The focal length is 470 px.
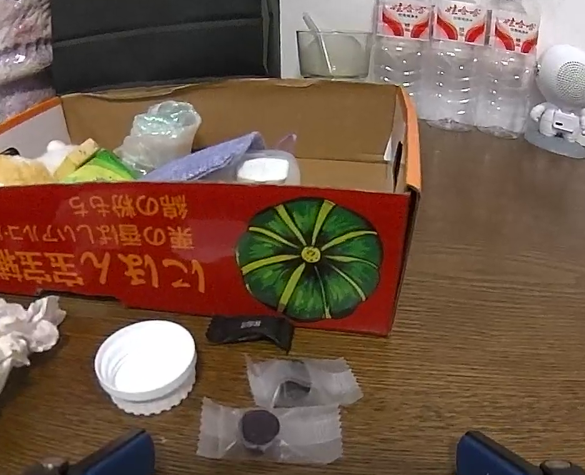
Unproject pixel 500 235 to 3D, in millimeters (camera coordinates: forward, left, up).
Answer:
(285, -135, 5)

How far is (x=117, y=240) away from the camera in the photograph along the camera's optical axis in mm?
196

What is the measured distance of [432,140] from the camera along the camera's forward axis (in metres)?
0.471

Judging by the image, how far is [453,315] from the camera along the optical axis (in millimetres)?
211

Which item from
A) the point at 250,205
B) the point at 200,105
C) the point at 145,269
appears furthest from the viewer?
the point at 200,105

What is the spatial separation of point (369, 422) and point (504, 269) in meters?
0.140

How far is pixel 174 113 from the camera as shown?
0.356 m

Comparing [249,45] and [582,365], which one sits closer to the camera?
[582,365]

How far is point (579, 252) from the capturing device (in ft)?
0.887

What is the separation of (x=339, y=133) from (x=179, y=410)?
277mm

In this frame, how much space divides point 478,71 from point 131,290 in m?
0.441

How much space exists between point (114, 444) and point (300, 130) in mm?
317

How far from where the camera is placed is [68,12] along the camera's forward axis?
1.439ft

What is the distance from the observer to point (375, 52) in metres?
0.491

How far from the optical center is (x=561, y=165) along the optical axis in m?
0.432

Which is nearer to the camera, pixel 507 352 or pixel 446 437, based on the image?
pixel 446 437

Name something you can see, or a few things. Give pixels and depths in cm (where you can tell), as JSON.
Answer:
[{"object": "red cardboard box", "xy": [155, 255], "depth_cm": 19.6}, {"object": "clear candy wrapper", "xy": [268, 430]}, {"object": "white cap", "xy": [145, 364], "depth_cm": 16.4}, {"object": "small black packet", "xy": [249, 330], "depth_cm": 19.3}]

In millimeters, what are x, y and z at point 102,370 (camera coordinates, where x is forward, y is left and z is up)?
(162, 73, -48)
